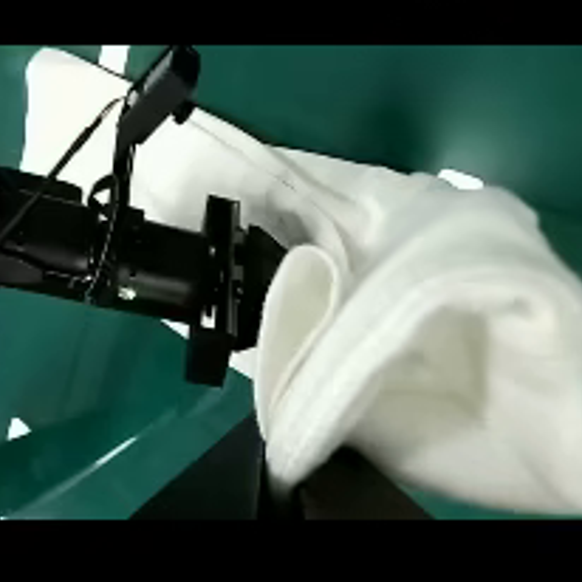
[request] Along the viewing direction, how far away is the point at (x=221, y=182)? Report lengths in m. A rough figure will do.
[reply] About 0.48 metres.
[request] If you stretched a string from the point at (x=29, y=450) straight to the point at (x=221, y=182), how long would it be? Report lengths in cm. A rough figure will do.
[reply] Roughly 37 centimetres in a straight line.
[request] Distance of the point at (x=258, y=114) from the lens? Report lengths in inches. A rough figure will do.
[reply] About 19 inches from the camera.
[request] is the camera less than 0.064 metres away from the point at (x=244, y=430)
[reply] No.
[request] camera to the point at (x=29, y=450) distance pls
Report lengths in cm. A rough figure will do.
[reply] It's roughly 65 centimetres from the lens.
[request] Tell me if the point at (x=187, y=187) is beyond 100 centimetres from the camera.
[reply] No.
